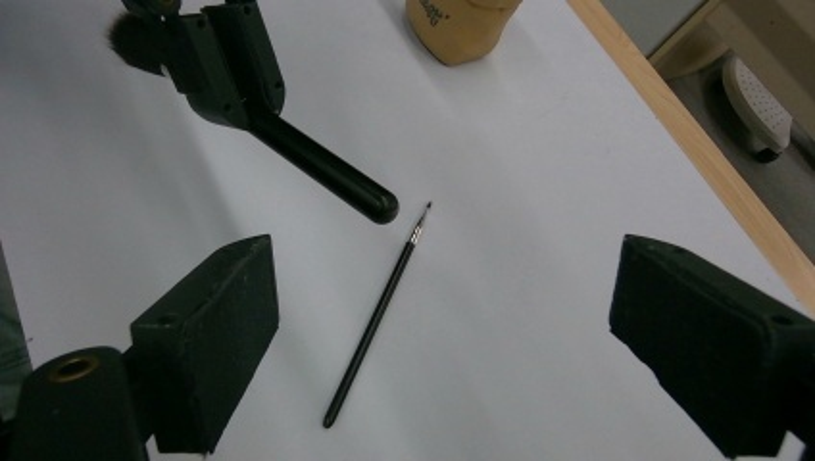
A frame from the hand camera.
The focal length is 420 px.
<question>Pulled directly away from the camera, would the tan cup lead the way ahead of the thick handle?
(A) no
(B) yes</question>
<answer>(B)</answer>
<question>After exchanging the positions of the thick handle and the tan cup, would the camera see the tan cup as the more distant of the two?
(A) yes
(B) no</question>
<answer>(B)</answer>
